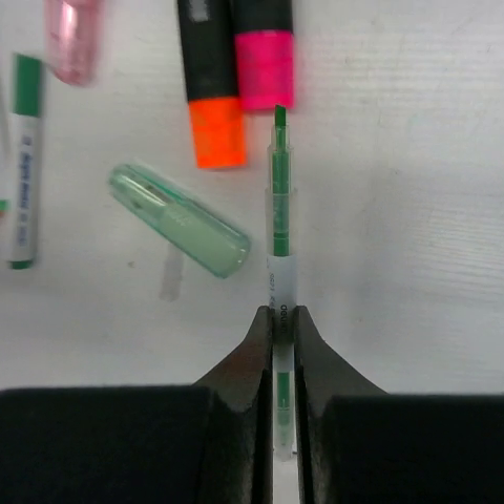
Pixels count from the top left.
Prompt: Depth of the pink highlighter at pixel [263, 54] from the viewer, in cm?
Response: 18.4 centimeters

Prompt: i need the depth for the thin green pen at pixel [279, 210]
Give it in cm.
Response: 12.6 centimeters

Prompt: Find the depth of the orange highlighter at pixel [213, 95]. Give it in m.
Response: 0.194 meters

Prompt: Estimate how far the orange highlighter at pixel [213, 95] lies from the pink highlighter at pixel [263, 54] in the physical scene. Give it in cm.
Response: 3.0 centimeters

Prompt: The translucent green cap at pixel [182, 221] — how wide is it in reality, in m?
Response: 0.026 meters

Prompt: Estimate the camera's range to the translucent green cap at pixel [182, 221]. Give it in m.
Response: 0.218 meters

